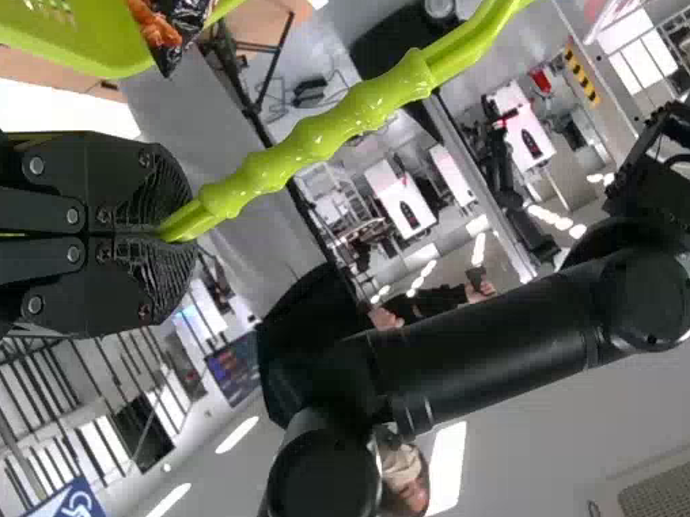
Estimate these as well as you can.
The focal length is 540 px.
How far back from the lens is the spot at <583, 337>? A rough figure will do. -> 38 centimetres
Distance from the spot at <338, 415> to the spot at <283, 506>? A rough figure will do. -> 7 centimetres
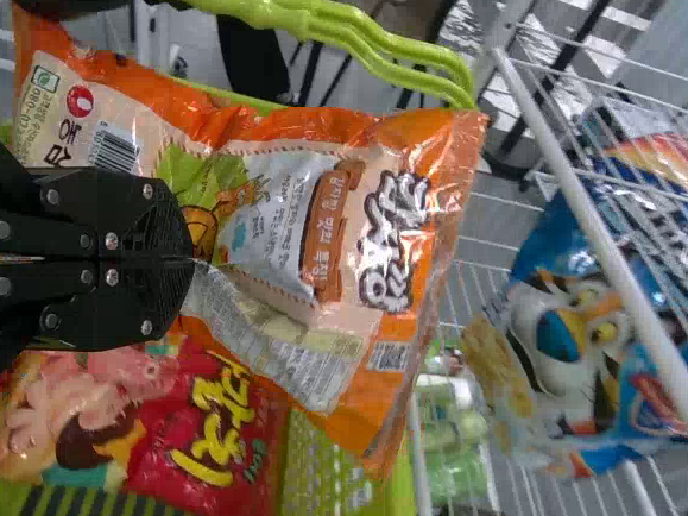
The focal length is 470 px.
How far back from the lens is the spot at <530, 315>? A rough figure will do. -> 46 centimetres
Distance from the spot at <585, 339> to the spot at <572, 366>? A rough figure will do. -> 3 centimetres
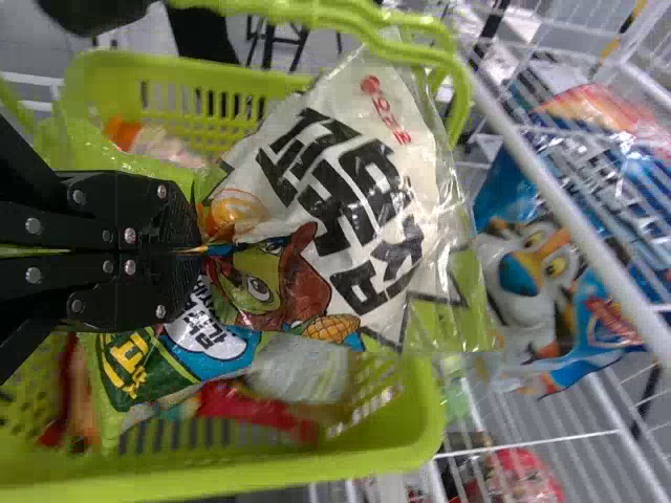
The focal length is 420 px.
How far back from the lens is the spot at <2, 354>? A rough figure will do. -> 9 centimetres
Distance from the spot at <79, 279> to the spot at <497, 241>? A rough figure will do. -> 43 centimetres
